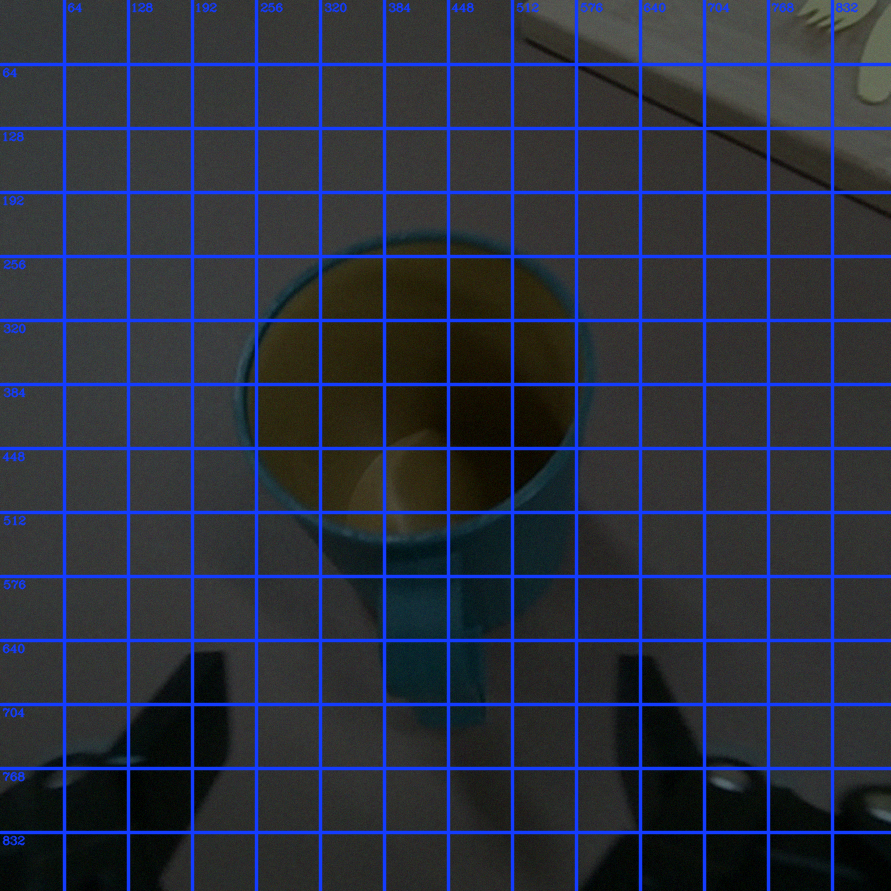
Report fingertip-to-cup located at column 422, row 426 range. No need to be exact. about 121 mm
